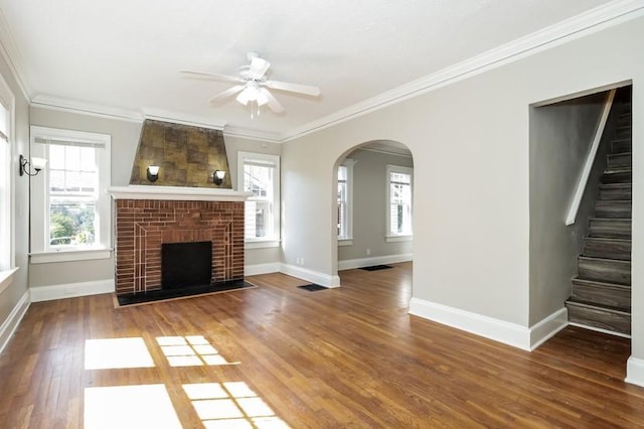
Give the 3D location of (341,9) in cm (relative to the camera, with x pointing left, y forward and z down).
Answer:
(-15, 252, -156)

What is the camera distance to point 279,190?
21.8 ft

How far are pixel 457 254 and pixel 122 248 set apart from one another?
4.60m

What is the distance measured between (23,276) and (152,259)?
4.84ft

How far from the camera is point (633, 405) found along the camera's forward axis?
85.0 inches

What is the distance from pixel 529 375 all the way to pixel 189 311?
3.66 m

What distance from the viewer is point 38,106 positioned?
4.53m

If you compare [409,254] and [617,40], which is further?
[409,254]

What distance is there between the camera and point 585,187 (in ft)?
12.7

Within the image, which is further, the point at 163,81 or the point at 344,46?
the point at 163,81

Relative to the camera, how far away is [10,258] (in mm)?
3432

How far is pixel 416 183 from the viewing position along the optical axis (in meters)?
4.01

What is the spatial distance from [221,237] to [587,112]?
5.39m

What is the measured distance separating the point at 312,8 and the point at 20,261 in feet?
14.3

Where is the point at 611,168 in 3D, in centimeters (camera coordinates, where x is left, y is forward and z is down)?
(-399, 455, -63)

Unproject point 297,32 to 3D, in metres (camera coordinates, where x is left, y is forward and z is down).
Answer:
(0.21, 2.84, -1.56)

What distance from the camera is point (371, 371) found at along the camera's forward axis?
264 cm

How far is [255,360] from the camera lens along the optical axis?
9.30 feet

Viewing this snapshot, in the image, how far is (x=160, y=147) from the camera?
17.1ft

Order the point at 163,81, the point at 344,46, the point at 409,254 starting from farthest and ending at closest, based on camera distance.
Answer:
the point at 409,254, the point at 163,81, the point at 344,46

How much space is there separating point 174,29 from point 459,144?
9.69 feet

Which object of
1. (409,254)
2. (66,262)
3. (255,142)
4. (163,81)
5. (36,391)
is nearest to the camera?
(36,391)

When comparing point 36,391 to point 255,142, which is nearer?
point 36,391
